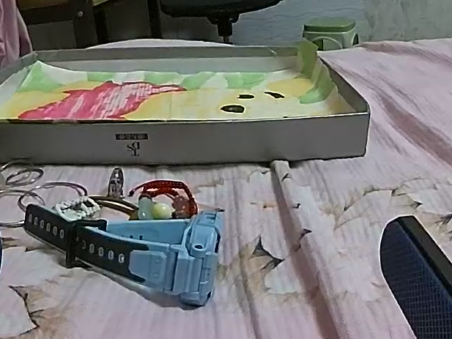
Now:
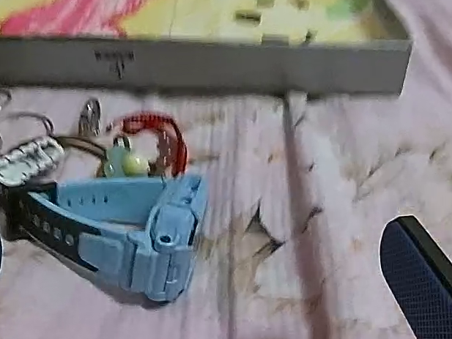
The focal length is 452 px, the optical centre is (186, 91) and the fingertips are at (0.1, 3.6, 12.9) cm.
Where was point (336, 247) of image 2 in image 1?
[324, 253]
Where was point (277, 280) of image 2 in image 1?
[281, 283]
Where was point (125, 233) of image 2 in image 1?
[167, 246]
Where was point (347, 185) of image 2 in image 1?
[327, 218]
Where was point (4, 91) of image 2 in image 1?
[35, 168]
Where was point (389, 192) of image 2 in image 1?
[361, 220]
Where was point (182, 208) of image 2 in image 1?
[208, 226]
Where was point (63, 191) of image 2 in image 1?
[109, 227]
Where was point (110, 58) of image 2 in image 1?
[128, 138]
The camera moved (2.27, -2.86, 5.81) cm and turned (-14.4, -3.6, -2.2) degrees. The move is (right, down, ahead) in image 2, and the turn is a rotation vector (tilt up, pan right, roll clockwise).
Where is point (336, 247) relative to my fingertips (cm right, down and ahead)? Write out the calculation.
Same point in image 1: (324, 253)
Lens distortion: noticeable, but triangulation still works here
With the camera's turn undone = (324, 253) rotated by (14.4, 3.6, 2.2) degrees = (343, 140)
Disparity in y = 140 - 247 = -107 px
Pixels from centre = 140 - 91 = 49 px
Depth = (focal length * move down - pixels from centre * move ahead) / disparity = (452 * (-2.86) - 49 * 5.81) / (-107) = (-1292.72 - 284.69) / (-107) = -1577.41 / (-107) = 14.7 cm
Right of the camera ≈ 5.4 cm
Down from the camera ≈ 5.6 cm
From the fingertips = (right, down, depth) - fingertips = (5.4, 5.6, 14.7) - (0.1, 3.6, 12.9) = (5.3, 2.0, 1.8) cm
Between the fingers? no
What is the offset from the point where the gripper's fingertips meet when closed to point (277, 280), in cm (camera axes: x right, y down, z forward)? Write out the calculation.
Same point in image 1: (281, 283)
Lens distortion: noticeable, but triangulation still works here
With the camera's turn undone = (281, 283) rotated by (14.4, 3.6, 2.2) degrees = (298, 165)
Disparity in y = 165 - 280 = -115 px
Pixels from centre = 165 - 91 = 74 px
Depth = (focal length * move down - pixels from centre * move ahead) / disparity = (452 * (-2.86) - 74 * 5.81) / (-115) = (-1292.72 - 429.94) / (-115) = -1722.66 / (-115) = 15.0 cm
Right of the camera ≈ 3.3 cm
Down from the camera ≈ 6.8 cm
From the fingertips = (right, down, depth) - fingertips = (3.3, 6.8, 15.0) - (0.1, 3.6, 12.9) = (3.2, 3.2, 2.1) cm
Between the fingers? no
